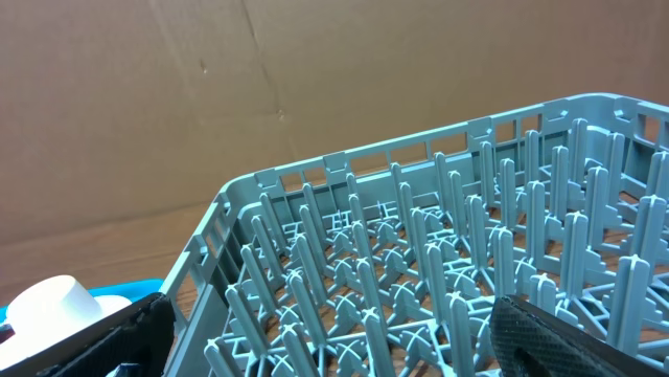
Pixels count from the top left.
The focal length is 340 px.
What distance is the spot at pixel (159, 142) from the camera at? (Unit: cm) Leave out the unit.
63.8
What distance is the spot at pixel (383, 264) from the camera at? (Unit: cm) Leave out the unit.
38.4
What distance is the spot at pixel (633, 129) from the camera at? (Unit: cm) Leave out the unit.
36.4
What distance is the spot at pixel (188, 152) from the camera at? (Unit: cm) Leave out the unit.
64.2
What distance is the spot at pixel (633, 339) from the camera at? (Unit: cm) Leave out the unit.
21.7
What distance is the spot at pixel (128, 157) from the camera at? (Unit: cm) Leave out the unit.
65.6
